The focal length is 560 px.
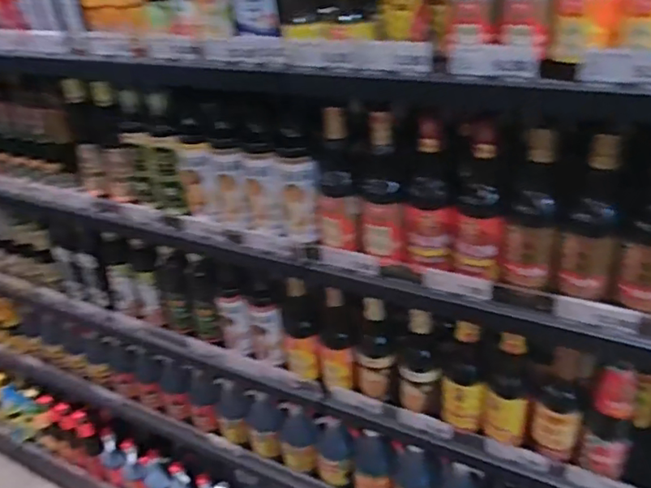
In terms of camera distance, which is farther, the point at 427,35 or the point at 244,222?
the point at 244,222

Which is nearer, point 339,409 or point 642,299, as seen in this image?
point 642,299

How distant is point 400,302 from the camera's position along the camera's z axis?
2.870 feet

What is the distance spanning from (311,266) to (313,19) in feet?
1.179

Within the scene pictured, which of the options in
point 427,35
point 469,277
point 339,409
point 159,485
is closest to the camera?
point 427,35

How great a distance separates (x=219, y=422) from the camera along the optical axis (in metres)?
1.277

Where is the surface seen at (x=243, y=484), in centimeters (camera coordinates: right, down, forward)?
(-20.7, 60.9, 141.9)

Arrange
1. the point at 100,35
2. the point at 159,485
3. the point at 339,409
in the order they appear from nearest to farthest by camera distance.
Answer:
the point at 100,35 < the point at 339,409 < the point at 159,485

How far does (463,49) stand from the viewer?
1.988ft

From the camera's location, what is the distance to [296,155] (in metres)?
0.814

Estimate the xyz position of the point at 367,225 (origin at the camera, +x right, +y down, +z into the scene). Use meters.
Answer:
(0.060, -0.026, 0.799)

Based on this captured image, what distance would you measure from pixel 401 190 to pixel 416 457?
0.567 metres

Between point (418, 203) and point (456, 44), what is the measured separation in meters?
0.214

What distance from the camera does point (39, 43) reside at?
934 millimetres

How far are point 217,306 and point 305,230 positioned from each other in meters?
0.303

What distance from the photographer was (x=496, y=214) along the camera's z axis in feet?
2.284

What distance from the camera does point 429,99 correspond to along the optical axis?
727 millimetres

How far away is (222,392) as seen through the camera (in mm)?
1242

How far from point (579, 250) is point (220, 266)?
0.616 m

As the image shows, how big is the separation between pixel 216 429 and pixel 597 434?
825 millimetres

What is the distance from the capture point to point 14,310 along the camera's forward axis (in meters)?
1.530

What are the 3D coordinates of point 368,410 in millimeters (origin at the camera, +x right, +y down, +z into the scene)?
(77, 296, 992)

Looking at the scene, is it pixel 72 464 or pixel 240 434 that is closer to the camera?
pixel 240 434
